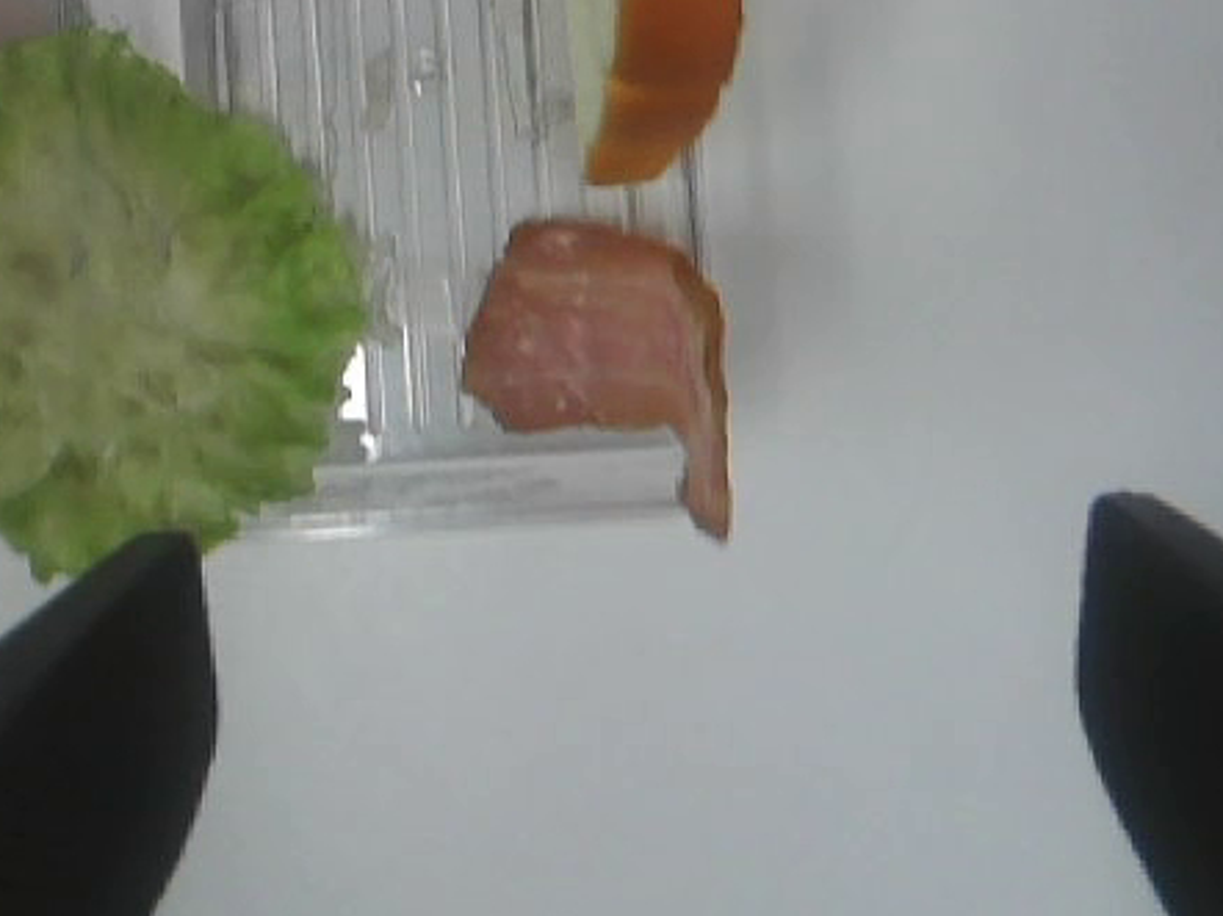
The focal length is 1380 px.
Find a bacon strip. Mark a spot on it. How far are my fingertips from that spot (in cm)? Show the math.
Where the fingertips would meet: pixel (625, 613), depth ≈ 12.0 cm
Bacon strip: pixel (596, 330), depth ≈ 31.8 cm
Forward = object depth − fingertip depth = 31.8 − 12.0 = 19.8 cm
Right of the fingertips ≈ -0.6 cm
Down from the fingertips ≈ -1.4 cm
Straight-line distance = √(forward² + right² + down²) = √(19.8² + (-0.6)² + (-1.4)²) = 19.9 cm
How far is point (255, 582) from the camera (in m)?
0.335
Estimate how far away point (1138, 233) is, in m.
0.321
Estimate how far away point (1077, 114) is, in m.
0.322
